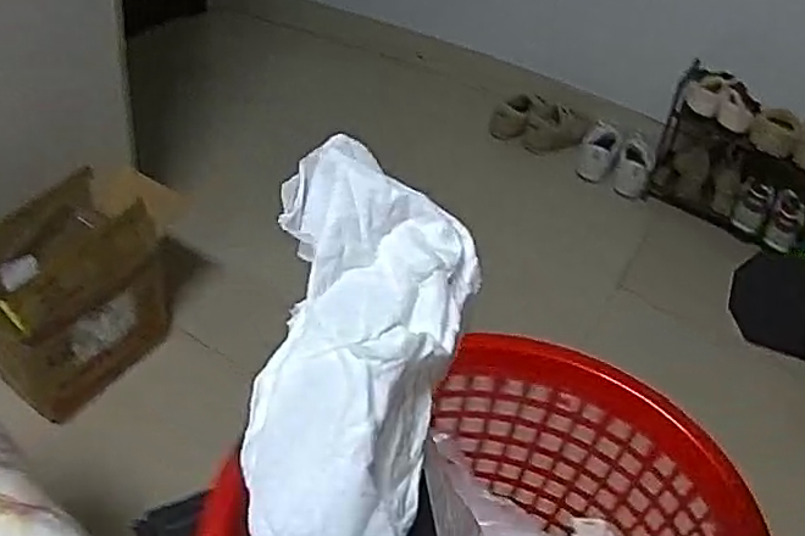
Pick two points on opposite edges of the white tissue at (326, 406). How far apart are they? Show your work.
True span ≈ 2.2 cm
Edges: (251, 394), (428, 423)
Span in the image = sqrt((428 - 251)^2 + (423 - 394)^2) = 179 px
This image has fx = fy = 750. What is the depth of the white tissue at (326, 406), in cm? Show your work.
Depth = focal length * true span / span in the image = 750 * 2.2 / 179 = 9.2 cm
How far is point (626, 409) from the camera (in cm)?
29.3
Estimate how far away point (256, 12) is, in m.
2.237
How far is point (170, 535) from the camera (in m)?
0.415
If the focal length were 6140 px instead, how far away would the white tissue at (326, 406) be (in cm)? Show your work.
Depth = focal length * true span / span in the image = 6140 * 2.2 / 179 = 75.5 cm
